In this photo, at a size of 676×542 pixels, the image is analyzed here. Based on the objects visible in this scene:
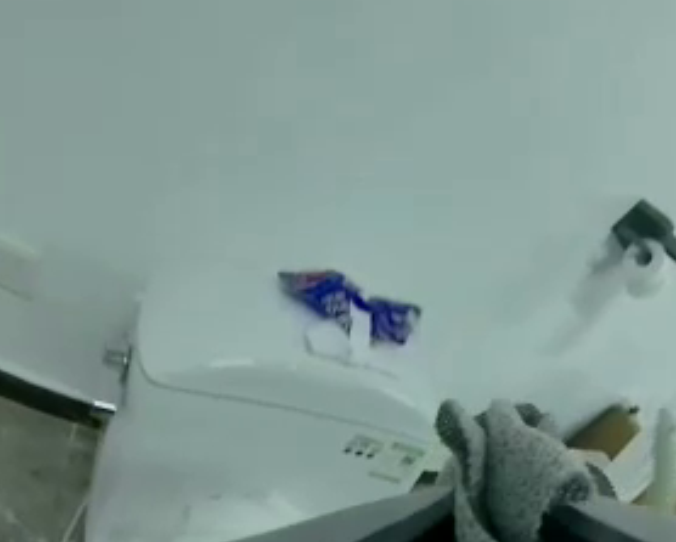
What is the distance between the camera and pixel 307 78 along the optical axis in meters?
0.475

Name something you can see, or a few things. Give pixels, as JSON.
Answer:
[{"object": "cloth", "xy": [499, 492]}]

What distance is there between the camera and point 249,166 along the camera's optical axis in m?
0.535

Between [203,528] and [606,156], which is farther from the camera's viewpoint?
[606,156]

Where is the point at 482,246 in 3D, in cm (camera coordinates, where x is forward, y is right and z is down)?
(64.3, 26.0, -4.9)

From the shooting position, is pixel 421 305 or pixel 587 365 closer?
pixel 421 305

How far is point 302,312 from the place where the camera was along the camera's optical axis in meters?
0.405

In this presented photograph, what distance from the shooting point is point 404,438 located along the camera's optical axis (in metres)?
0.428

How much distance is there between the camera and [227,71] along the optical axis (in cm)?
46.3

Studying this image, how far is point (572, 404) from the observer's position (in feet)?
3.370

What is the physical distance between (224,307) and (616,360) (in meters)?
1.151

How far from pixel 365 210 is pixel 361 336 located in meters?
0.247

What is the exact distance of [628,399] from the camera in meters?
1.094

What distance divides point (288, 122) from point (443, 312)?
0.453 meters

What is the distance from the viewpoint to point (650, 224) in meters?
0.571

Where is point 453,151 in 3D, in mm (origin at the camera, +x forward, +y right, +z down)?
(541, 167, -188)

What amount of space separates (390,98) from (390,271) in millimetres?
288

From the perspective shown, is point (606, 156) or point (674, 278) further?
point (674, 278)
